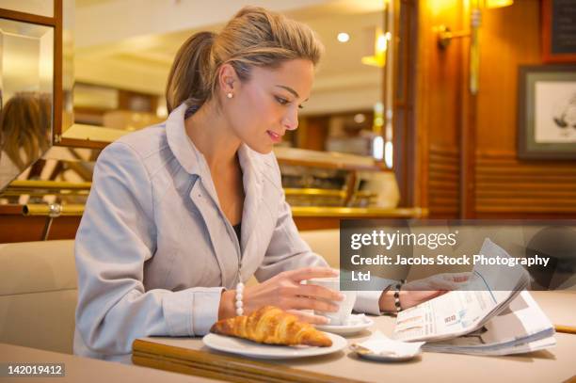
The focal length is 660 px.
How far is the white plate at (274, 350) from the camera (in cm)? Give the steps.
Opposite edges: (204, 346), (348, 346)
Actual span ≈ 19.5 cm
Apparent span = 348 - 204 = 144 px
Depth = focal length * actual span / apparent span = 660 * 19.5 / 144 = 89.4 cm
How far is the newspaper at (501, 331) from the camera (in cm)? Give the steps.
Opposite edges: (424, 351), (530, 293)
Actual span ≈ 17.6 cm
Apparent span = sqrt((530 - 424)^2 + (351 - 293)^2) = 121 px
Depth = focal length * actual span / apparent span = 660 * 17.6 / 121 = 96.0 cm
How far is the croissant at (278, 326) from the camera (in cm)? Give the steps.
Opposite edges: (211, 330), (329, 338)
Actual span ≈ 16.5 cm
Apparent span = sqrt((329 - 211)^2 + (338 - 330)^2) = 118 px
Depth = focal length * actual span / apparent span = 660 * 16.5 / 118 = 92.3 cm
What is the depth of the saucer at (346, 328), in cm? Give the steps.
Opposite edges: (318, 327), (373, 322)
Actual span ≈ 9.1 cm
Apparent span = sqrt((373 - 318)^2 + (327 - 322)^2) = 55 px
Depth = focal length * actual span / apparent span = 660 * 9.1 / 55 = 109.2 cm
